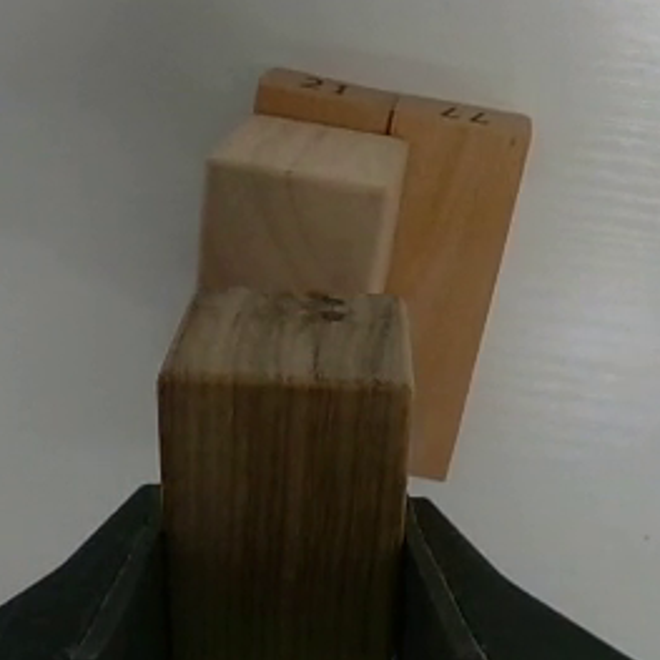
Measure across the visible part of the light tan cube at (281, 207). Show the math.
Real size ≈ 2.9 cm
Edges: (205, 201), (394, 218)
Size in pixels = √((394 − 205)² + (218 − 201)²) = 190 px
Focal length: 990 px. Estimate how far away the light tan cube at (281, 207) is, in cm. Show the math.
Distance = focal length × real size ÷ size in pixels = 990 × 2.9 ÷ 190 = 15.1 cm
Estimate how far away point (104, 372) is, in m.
0.226
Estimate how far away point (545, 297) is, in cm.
19.6
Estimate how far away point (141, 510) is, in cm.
12.7
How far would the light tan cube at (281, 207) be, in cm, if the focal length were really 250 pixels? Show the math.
Distance = focal length × real size ÷ size in pixels = 250 × 2.9 ÷ 190 = 3.8 cm
